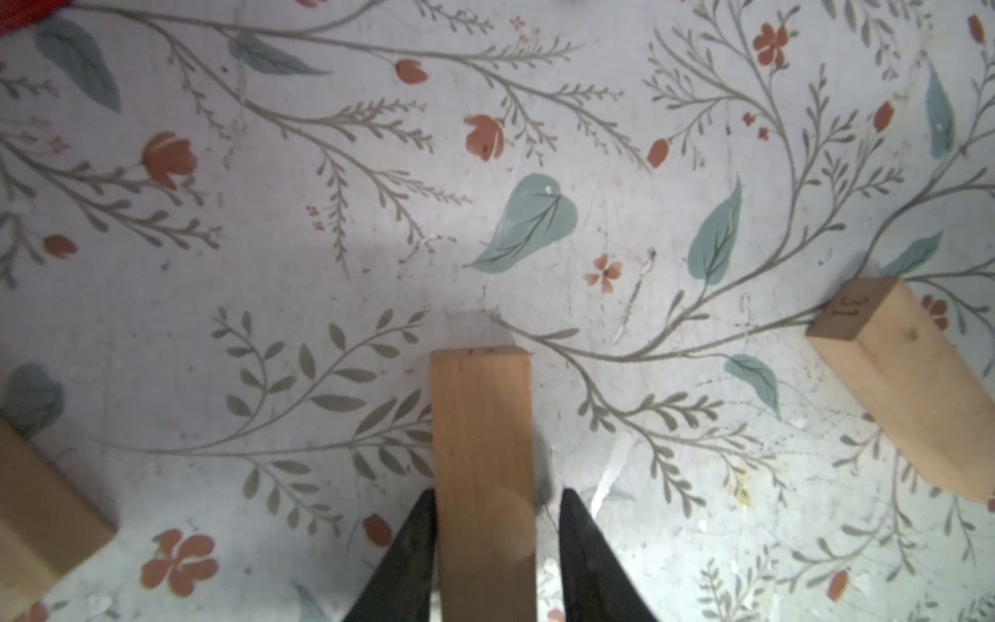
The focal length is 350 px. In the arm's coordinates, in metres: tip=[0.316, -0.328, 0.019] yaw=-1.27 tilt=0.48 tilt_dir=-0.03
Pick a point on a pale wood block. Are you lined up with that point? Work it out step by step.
Pale wood block: pixel (482, 430)
Where the gripper would land: (495, 513)
Offset right in the image ≈ -0.004 m
Offset up in the image ≈ 0.023 m
Image right, in the arm's axes = (cos(yaw), sin(yaw)) = (cos(-1.27), sin(-1.27)) = (0.296, -0.955)
Image up, in the arm's axes = (-sin(yaw), cos(yaw)) = (0.955, 0.296)
Move = offset right × image right + offset up × image up = -0.004 × (0.296, -0.955) + 0.023 × (0.955, 0.296) = (0.021, 0.011) m
Goal = tip + move = (0.316, -0.328) + (0.021, 0.011) = (0.337, -0.317) m
Length of the move = √(0.021² + 0.011²) = 0.024 m
Lined up (within 0.02 m)? 0.024 ≥ 0.02, so no
